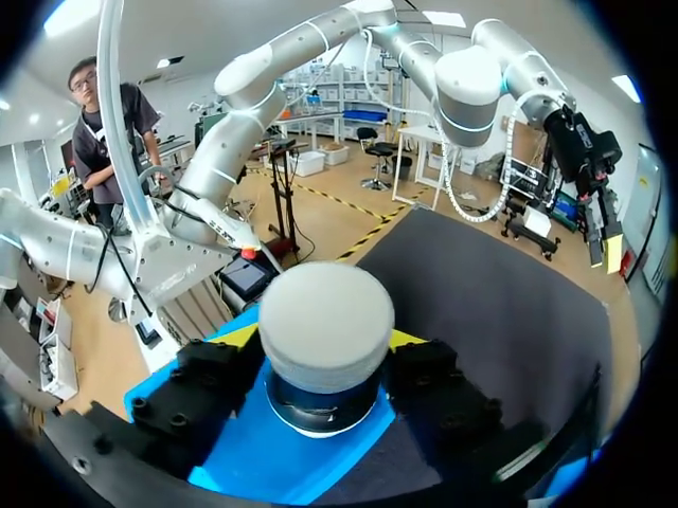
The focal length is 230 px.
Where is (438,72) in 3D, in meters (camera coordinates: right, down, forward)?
(0.151, -0.238, 0.205)

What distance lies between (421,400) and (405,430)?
187 mm

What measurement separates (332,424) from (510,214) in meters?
2.490

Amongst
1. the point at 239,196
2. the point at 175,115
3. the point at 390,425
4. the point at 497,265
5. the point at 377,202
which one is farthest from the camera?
the point at 175,115

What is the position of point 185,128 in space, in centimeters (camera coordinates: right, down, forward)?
(-329.0, -279.3, 393.1)

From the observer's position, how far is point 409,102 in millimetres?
3120

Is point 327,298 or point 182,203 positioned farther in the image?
point 182,203

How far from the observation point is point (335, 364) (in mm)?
60

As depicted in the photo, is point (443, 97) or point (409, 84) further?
point (409, 84)

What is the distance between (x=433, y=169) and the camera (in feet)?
9.107

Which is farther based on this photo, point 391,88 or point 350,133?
point 350,133

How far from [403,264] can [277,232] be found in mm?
1368

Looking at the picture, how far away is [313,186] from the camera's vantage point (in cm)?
241.6

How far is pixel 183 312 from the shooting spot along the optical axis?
1.411 feet

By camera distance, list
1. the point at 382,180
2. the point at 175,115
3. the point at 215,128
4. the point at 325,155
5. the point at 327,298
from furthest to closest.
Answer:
the point at 175,115, the point at 325,155, the point at 382,180, the point at 215,128, the point at 327,298

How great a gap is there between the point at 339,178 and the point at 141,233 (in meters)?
2.483

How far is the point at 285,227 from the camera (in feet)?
5.574

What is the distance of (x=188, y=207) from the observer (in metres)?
0.378

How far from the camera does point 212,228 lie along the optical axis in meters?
0.411

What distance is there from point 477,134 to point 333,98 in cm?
463.8

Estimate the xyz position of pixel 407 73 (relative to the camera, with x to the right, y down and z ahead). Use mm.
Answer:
(165, -358, 333)

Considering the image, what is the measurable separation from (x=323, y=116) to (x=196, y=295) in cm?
293.4

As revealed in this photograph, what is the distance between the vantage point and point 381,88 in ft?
10.137
